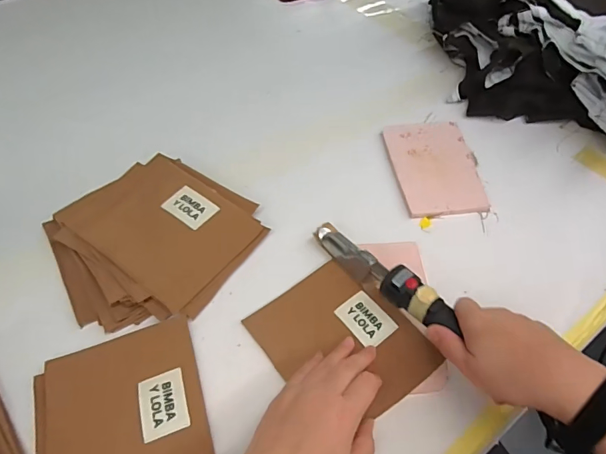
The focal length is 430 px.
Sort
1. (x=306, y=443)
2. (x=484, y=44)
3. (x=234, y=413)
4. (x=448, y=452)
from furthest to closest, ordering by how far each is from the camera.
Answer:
(x=484, y=44) > (x=234, y=413) > (x=448, y=452) > (x=306, y=443)

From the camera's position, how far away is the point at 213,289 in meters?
0.492

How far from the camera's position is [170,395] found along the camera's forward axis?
41.8 cm

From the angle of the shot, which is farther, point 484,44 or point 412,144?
point 484,44

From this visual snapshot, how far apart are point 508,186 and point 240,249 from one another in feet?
1.193

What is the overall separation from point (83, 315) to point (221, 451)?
8.55 inches

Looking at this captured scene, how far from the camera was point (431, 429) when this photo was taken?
0.377 metres

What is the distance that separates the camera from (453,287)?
0.465 meters

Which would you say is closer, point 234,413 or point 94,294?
point 234,413

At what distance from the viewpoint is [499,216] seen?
52.5 cm

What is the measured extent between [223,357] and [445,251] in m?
0.276

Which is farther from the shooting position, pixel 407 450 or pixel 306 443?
pixel 407 450

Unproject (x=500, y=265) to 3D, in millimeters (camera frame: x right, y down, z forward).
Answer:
(231, 46, 477)

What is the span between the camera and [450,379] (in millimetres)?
400

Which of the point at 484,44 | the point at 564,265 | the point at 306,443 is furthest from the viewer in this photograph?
the point at 484,44

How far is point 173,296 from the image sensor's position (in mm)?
475

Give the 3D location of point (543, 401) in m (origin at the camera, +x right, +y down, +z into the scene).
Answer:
(0.177, 0.128, 0.292)

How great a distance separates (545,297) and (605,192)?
202 millimetres

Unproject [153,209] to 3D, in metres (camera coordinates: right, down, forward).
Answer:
(-0.176, -0.020, 0.535)

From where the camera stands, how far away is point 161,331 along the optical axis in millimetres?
465

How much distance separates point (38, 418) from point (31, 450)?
0.095 ft

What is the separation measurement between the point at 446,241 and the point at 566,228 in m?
0.155

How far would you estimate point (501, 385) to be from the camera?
1.024 feet
